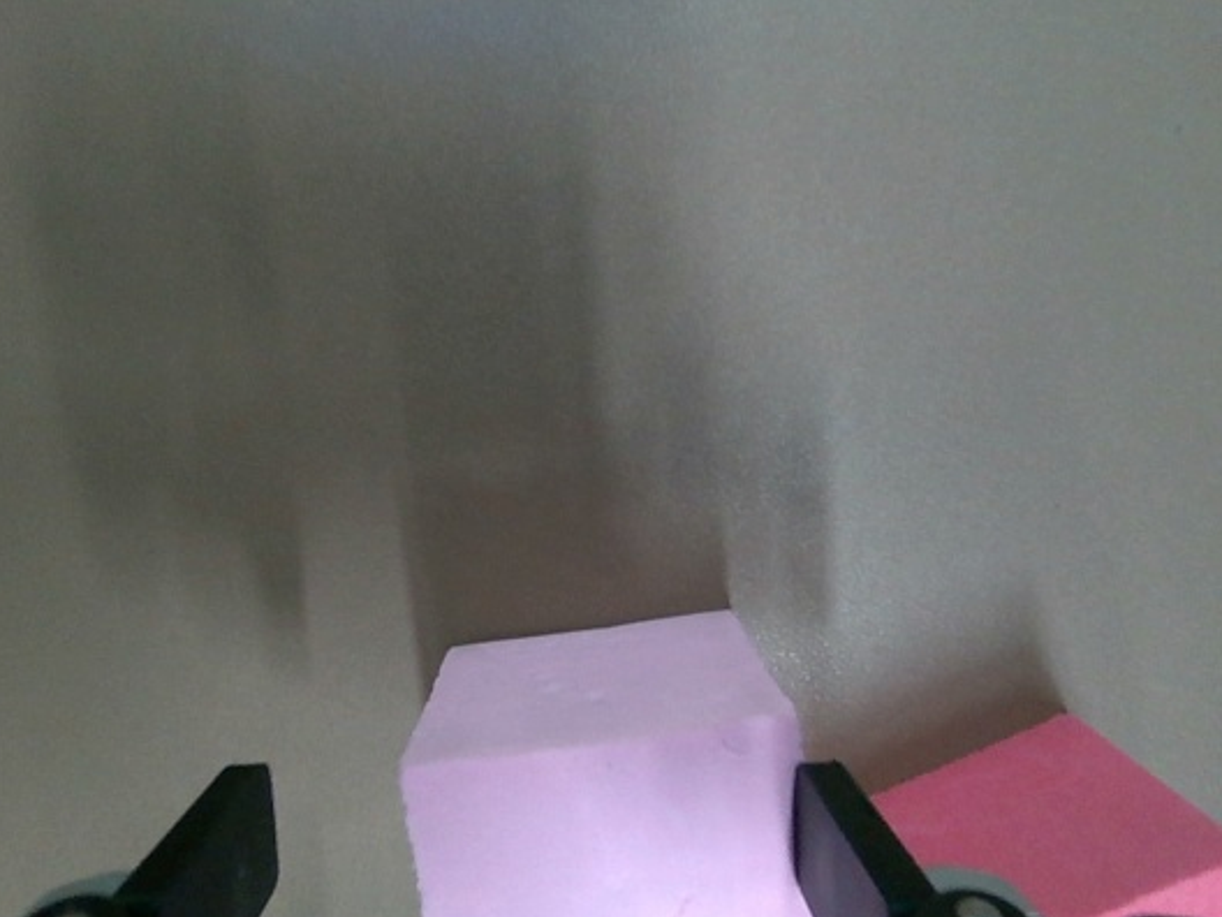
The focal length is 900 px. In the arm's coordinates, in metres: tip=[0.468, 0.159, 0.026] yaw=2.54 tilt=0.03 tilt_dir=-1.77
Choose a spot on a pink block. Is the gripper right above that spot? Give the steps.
Pink block: at (600, 776)
Spot straight below the gripper: (539, 772)
Gap right in the picture ≈ 0.012 m
Gap up in the picture ≈ 0.013 m
Picture right, in the arm's axes = (cos(yaw), sin(yaw)) = (cos(2.54), sin(2.54)) = (-0.824, 0.566)
Picture up, in the arm's axes = (-sin(yaw), cos(yaw)) = (-0.566, -0.824)
Move = gap right × picture right + gap up × picture up = 0.012 × (-0.824, 0.566) + 0.013 × (-0.566, -0.824) = (-0.017, -0.004) m
New position = tip + move = (0.468, 0.159) + (-0.017, -0.004) = (0.451, 0.155) m
Length of the move = √((-0.017)² + (-0.004)²) = 0.017 m
Lined up (within 0.02 m)? 0.017 < 0.02, so yes
